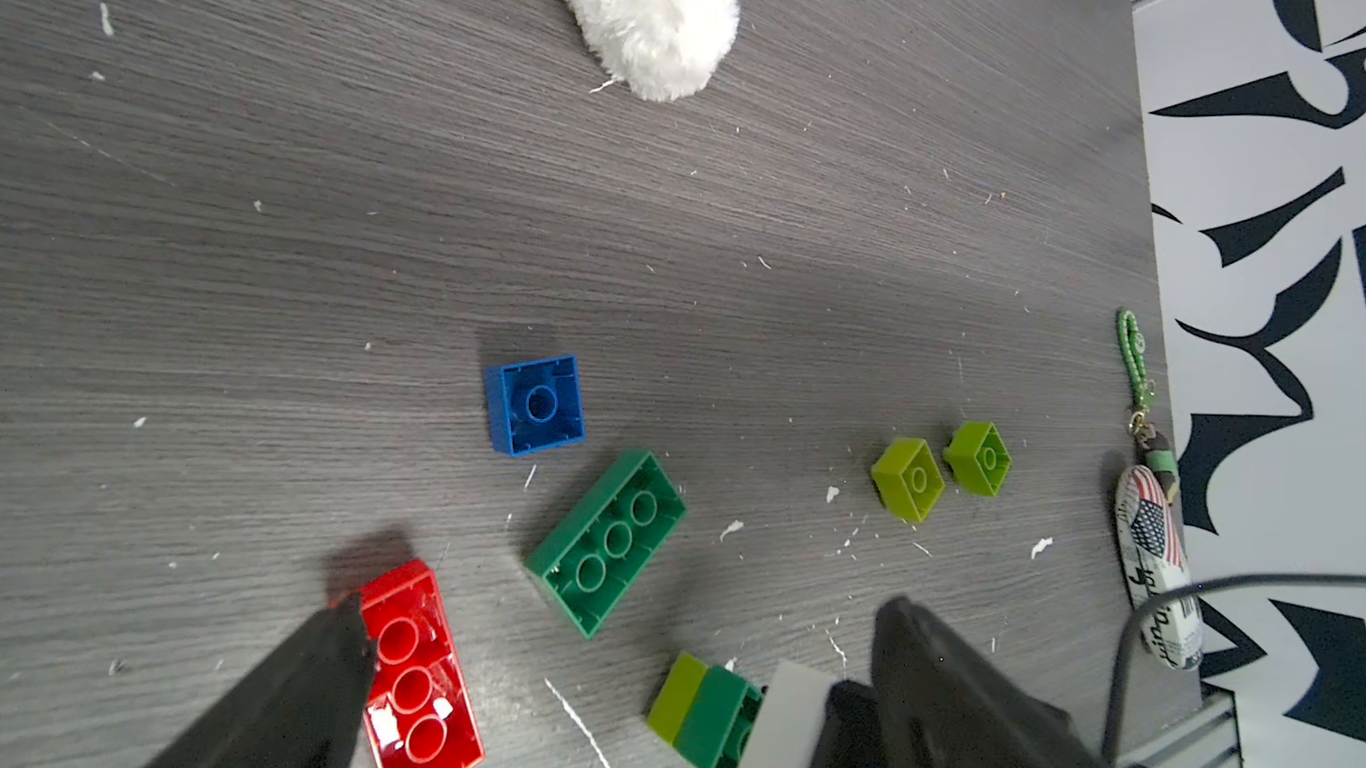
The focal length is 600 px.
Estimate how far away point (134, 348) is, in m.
0.18
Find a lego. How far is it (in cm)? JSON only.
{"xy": [585, 564], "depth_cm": 23.7}
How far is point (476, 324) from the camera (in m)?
0.24
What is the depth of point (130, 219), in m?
0.19
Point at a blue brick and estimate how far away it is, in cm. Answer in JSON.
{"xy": [531, 393], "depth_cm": 22.6}
